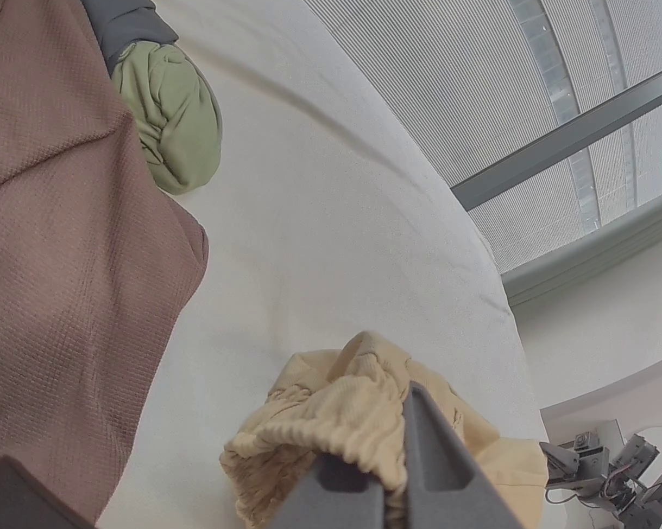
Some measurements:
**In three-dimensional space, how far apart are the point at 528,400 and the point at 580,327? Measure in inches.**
46.5 inches

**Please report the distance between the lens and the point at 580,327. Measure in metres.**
1.411 metres

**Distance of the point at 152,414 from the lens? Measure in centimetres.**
14.0 centimetres

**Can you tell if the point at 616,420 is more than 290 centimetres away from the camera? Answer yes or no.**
No

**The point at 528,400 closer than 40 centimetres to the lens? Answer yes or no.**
No

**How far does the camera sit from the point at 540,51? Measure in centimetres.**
78.4 centimetres

